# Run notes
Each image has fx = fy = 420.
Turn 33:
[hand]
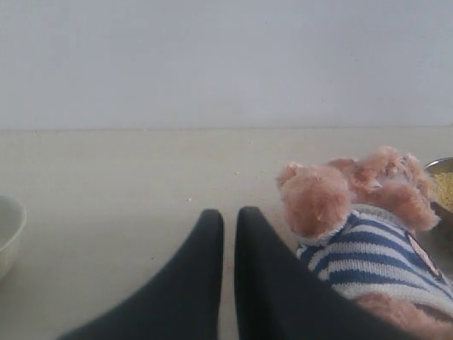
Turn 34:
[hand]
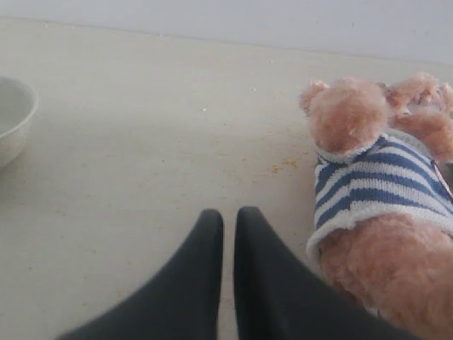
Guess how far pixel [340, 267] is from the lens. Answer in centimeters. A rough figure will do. 25 centimetres
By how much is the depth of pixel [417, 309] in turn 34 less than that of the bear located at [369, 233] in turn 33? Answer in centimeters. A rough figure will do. 11 centimetres
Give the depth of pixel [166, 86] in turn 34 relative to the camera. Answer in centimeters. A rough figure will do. 56 centimetres
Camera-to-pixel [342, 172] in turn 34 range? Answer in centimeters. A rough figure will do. 29 centimetres
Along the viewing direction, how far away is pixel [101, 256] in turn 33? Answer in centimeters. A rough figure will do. 45 centimetres
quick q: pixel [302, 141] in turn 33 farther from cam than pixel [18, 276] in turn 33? yes
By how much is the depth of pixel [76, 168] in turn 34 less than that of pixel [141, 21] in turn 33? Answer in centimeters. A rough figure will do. 24 centimetres
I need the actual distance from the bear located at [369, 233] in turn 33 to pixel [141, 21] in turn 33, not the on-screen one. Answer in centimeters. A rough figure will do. 50 centimetres
